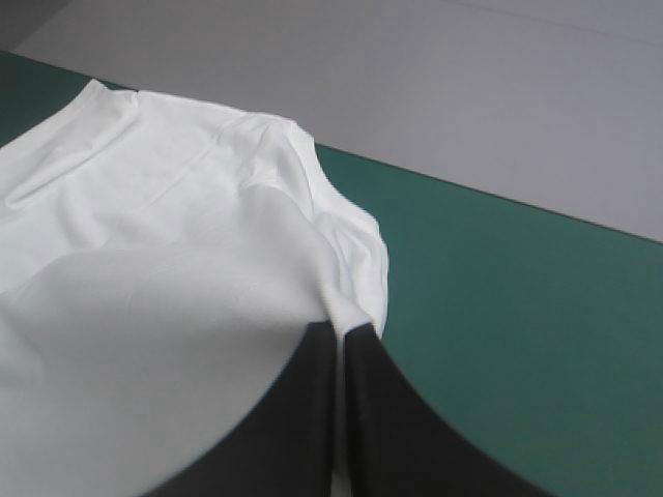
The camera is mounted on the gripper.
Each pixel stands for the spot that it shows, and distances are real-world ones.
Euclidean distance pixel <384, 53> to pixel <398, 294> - 1.538m
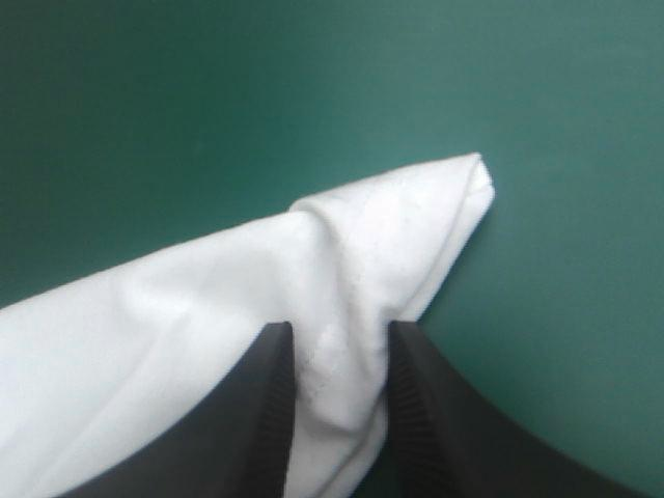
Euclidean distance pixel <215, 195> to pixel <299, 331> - 0.057m
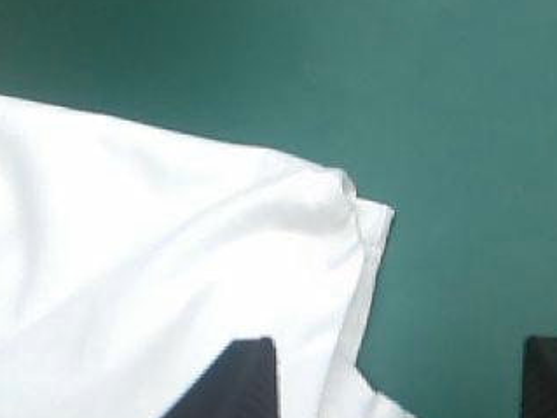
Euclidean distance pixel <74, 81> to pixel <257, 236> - 0.101m
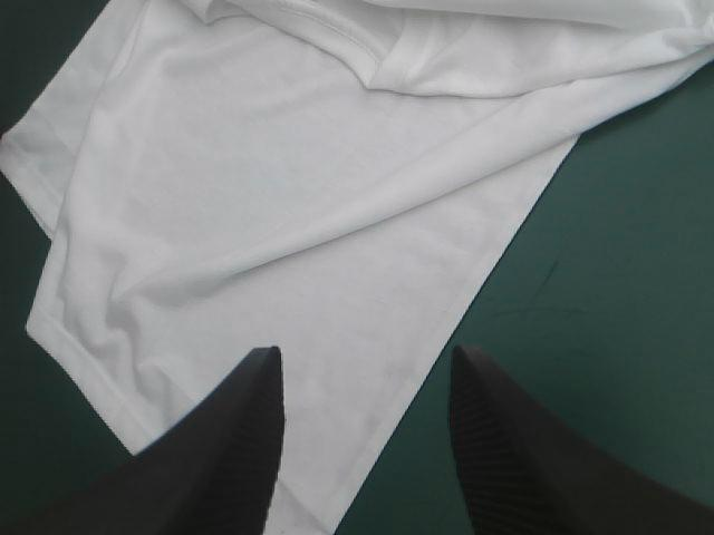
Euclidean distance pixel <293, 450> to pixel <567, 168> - 0.226m
